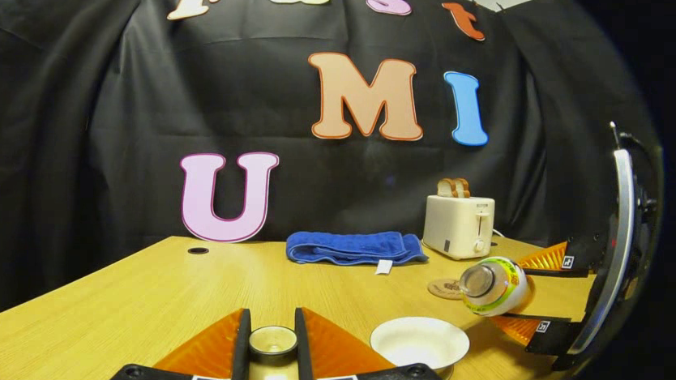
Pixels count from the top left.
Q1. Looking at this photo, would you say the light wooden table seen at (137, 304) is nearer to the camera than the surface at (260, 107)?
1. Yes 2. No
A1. 1.

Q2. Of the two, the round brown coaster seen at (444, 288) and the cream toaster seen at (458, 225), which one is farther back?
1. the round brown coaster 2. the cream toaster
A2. 2.

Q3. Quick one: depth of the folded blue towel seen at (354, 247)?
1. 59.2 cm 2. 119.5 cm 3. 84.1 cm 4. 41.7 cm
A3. 1.

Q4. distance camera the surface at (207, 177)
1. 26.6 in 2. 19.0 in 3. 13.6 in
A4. 1.

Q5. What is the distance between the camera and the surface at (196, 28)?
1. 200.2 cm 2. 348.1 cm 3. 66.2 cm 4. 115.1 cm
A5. 3.

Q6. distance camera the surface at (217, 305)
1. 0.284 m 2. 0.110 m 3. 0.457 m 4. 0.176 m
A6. 1.

